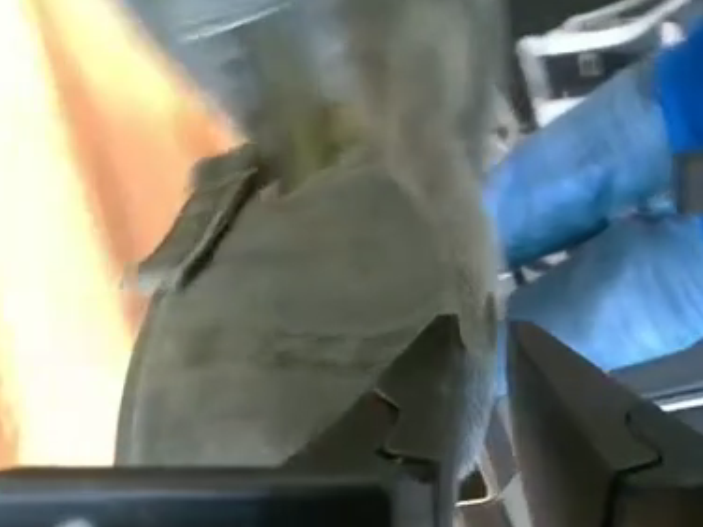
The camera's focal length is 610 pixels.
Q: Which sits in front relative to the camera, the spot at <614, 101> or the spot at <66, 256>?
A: The spot at <66, 256>.
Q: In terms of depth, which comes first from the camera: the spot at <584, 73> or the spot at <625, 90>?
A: The spot at <625, 90>.
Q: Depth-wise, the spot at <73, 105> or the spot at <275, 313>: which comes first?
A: The spot at <275, 313>.
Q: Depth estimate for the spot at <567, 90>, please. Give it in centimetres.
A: 153.5 cm.
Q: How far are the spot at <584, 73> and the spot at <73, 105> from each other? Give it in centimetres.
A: 151.0 cm.
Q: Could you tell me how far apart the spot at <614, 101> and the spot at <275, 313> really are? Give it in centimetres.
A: 72.5 cm.
